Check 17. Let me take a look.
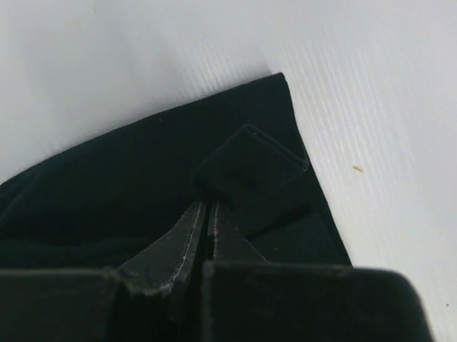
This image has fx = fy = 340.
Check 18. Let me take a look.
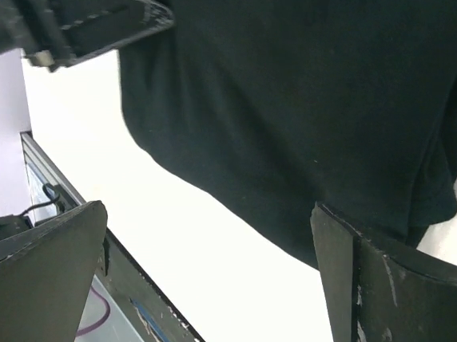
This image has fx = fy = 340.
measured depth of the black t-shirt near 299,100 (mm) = 191
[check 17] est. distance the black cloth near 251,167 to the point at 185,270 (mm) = 86
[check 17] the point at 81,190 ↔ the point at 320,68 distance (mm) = 164
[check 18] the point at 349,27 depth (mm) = 160
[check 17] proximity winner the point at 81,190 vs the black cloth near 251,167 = black cloth near 251,167
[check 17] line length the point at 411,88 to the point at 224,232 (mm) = 187
